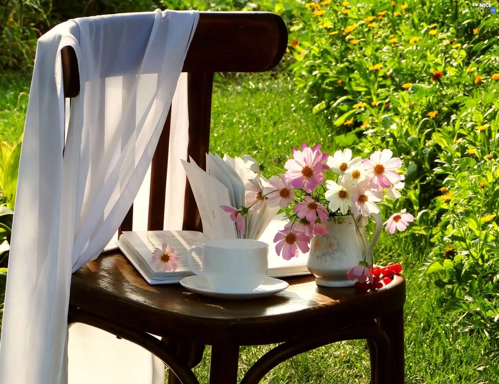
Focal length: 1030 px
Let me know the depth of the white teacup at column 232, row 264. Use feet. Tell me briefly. The camera is separated from the white teacup at column 232, row 264 by 4.3 ft.
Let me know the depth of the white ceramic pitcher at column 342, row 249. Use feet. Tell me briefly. The camera is separated from the white ceramic pitcher at column 342, row 249 by 4.5 ft.
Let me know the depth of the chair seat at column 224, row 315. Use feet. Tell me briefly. The camera is separated from the chair seat at column 224, row 315 by 4.2 ft.
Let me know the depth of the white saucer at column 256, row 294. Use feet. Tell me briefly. The camera is separated from the white saucer at column 256, row 294 by 4.3 ft.
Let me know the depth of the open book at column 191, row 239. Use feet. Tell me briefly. The camera is separated from the open book at column 191, row 239 by 5.2 ft.
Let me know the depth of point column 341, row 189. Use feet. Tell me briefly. The camera is separated from point column 341, row 189 by 4.4 ft.
